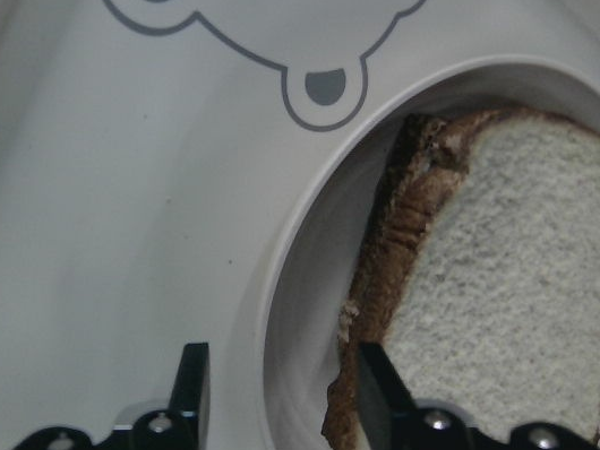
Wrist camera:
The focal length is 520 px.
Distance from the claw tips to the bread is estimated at three inches.
